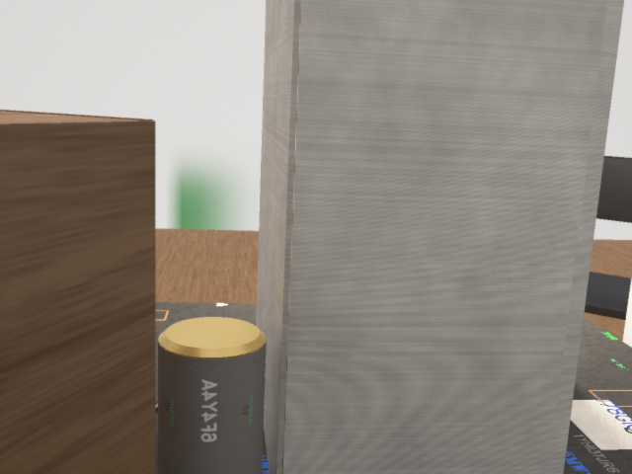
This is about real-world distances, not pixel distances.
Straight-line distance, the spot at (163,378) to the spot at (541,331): 237 millimetres.
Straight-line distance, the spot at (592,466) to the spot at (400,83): 337 millimetres.
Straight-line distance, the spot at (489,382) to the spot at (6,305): 299 millimetres.
